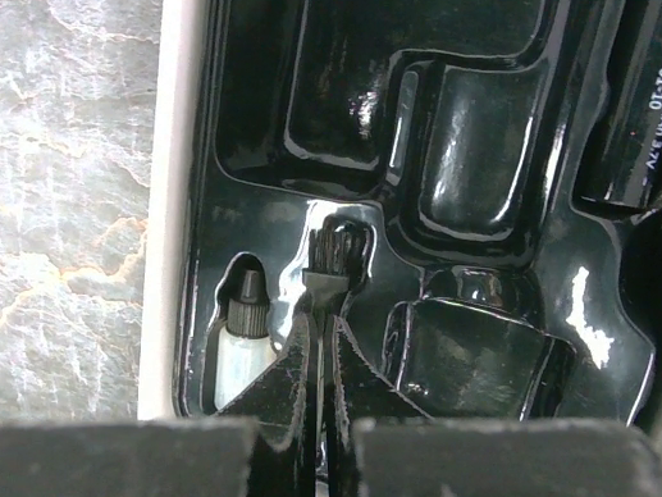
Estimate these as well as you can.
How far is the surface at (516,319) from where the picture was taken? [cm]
It's roughly 14.2 cm from the lens.

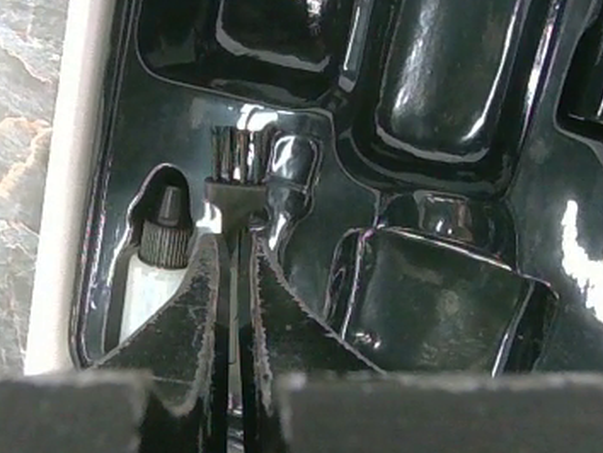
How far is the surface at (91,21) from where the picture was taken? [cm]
It's roughly 16.4 cm from the lens.

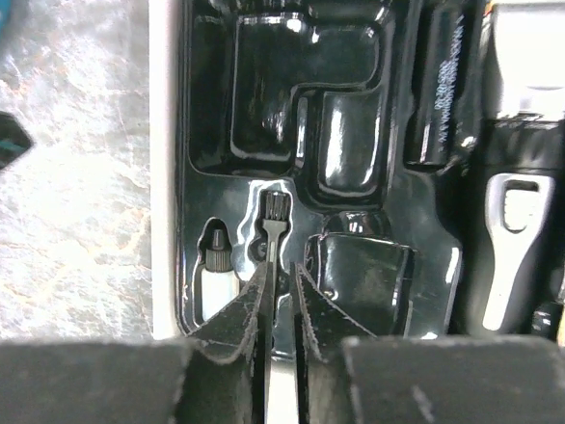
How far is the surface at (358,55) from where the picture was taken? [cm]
It's roughly 20.5 cm from the lens.

